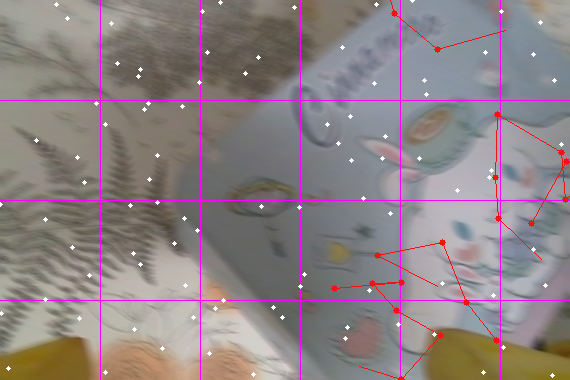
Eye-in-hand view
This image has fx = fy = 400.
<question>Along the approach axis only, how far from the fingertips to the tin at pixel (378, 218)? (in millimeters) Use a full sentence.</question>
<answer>The forward distance from the fingertips along the gripper's pointing direction to the tin at pixel (378, 218) is 50 millimeters.</answer>
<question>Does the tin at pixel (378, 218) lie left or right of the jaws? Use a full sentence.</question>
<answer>To center on the tin at pixel (378, 218), the arm must translate right.</answer>
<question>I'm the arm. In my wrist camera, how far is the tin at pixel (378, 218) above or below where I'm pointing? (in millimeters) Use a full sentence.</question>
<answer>In the gripper's frame, the tin at pixel (378, 218) sits relative to its pointing line, up or down, at 10 millimeters up.</answer>
